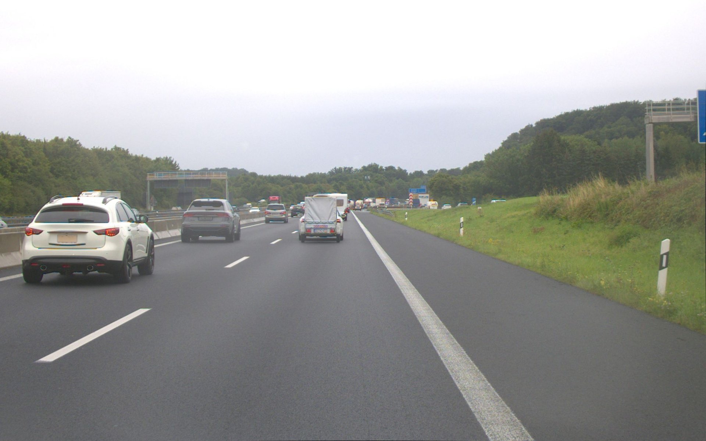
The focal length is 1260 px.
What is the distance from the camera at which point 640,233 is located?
36570mm

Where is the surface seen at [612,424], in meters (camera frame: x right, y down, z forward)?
(1.82, 1.44, 8.76)

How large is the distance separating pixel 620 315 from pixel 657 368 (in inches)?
228

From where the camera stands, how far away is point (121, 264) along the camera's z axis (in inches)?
879

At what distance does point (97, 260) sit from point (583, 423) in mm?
14622

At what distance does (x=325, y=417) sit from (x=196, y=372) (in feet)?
9.06

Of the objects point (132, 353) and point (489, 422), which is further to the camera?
point (132, 353)

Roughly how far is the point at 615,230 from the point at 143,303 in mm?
26324

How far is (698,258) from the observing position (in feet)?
95.5

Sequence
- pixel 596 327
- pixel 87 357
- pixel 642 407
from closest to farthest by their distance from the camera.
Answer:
pixel 642 407 → pixel 87 357 → pixel 596 327

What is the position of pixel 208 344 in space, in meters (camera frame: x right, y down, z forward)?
(-1.52, 1.37, 13.48)

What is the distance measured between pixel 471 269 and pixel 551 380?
1881cm

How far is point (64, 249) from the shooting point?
72.6 ft

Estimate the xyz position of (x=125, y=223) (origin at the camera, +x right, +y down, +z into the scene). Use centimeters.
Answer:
(-410, 13, 2295)

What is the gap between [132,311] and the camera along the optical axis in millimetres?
17538

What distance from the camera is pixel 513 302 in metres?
20.0

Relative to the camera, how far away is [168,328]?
50.5ft

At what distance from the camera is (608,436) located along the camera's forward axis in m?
8.25

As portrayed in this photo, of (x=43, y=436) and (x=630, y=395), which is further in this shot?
(x=630, y=395)

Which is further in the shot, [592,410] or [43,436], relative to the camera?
[592,410]

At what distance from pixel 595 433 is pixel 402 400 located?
178 centimetres

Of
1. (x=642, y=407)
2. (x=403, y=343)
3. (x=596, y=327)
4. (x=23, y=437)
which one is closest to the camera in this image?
(x=23, y=437)

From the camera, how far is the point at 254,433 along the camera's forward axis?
8394 millimetres
